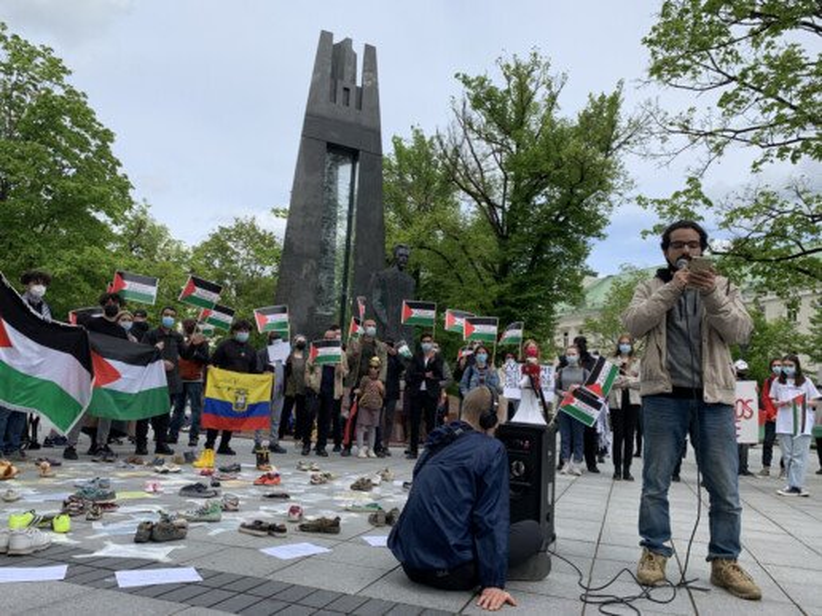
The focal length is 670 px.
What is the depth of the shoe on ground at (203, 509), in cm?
575.8
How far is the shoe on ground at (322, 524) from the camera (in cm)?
552.7
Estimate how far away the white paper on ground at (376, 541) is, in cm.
537.1
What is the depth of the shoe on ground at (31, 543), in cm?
435.9
